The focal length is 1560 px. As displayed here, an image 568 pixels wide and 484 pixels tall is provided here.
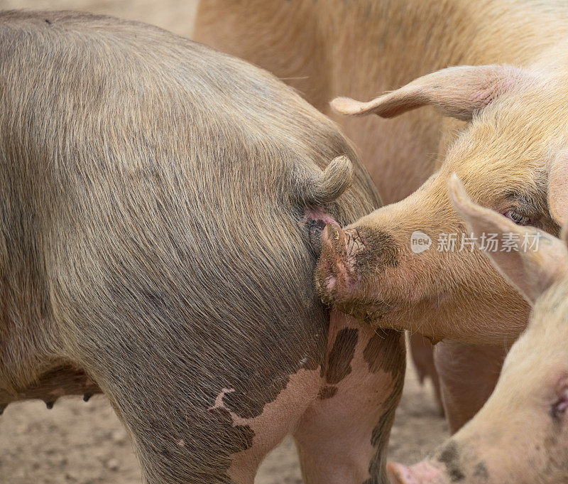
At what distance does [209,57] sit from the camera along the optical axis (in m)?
4.77

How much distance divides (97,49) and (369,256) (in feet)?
3.38

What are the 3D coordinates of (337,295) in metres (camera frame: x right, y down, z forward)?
(0.14, 0.14, 3.99)

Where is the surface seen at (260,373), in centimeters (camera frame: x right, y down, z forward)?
(-6, 33, 399)

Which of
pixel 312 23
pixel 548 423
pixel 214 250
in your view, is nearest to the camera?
pixel 548 423

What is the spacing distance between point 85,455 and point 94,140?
3613 millimetres

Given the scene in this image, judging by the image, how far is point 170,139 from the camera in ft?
13.4

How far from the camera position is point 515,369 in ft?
10.1

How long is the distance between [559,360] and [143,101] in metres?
1.66

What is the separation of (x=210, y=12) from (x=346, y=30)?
3.34 feet

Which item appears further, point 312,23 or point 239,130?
point 312,23

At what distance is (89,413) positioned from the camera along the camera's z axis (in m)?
8.12

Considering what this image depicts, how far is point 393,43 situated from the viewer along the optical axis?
6.79 metres

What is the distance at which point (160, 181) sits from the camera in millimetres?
4000

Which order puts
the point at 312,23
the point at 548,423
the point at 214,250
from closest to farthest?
the point at 548,423 → the point at 214,250 → the point at 312,23

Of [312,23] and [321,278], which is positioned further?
[312,23]

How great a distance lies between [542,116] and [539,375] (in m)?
1.51

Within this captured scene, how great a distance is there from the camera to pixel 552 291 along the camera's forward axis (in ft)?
10.3

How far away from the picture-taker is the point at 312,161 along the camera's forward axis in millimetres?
4312

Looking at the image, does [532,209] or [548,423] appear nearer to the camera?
[548,423]

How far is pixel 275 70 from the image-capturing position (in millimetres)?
7555

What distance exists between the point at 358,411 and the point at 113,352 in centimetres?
89

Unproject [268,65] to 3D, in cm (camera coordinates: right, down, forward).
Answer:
(-7, -85, 757)
